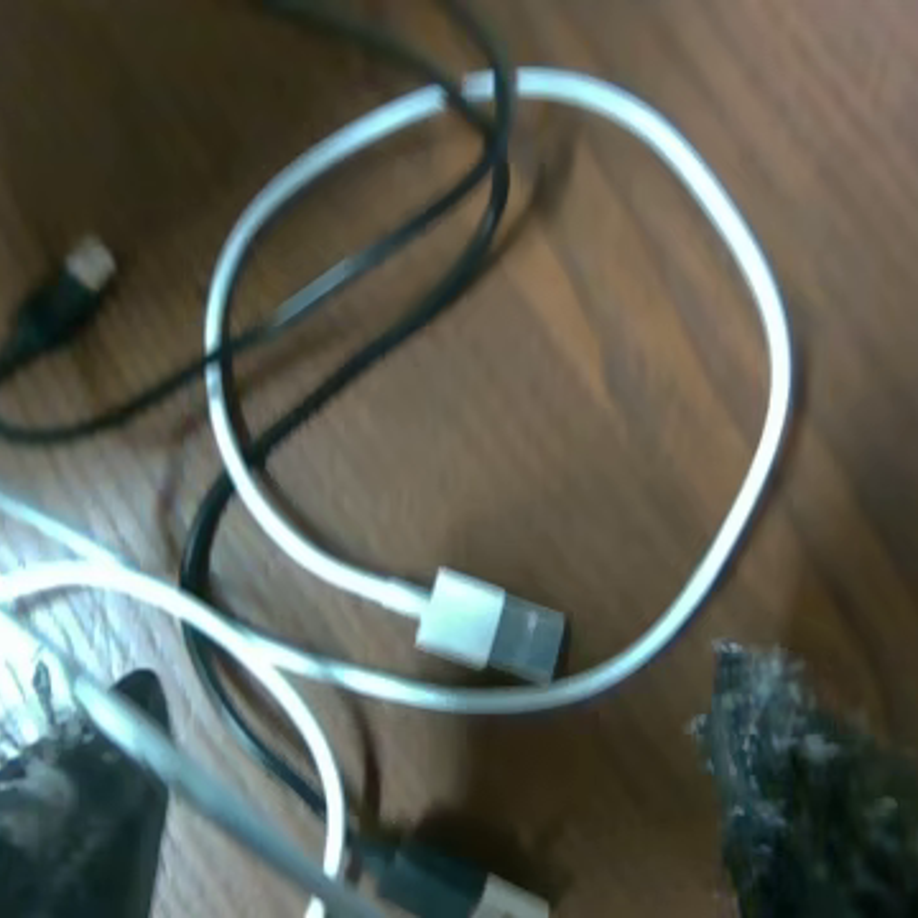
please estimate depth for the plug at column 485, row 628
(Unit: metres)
The distance from the camera to the plug at column 485, row 628 is 0.158 m.
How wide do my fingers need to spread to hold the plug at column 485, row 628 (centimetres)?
The breadth of the plug at column 485, row 628 is about 1.5 cm.
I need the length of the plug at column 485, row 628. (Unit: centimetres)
Based on the photo, the length of the plug at column 485, row 628 is estimated at 2.7 cm.
